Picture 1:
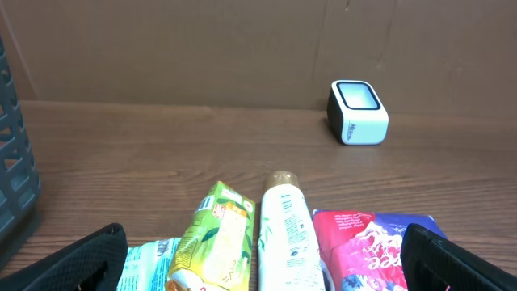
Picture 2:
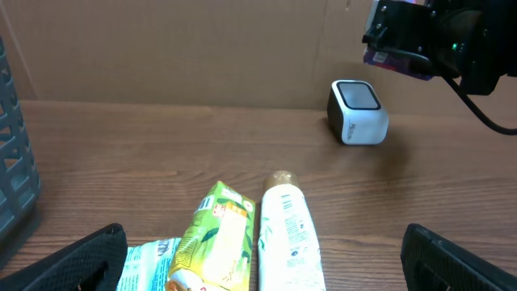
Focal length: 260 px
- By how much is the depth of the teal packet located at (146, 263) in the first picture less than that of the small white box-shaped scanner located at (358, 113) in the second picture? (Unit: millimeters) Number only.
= 239
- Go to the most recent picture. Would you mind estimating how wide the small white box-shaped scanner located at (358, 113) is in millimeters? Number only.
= 111
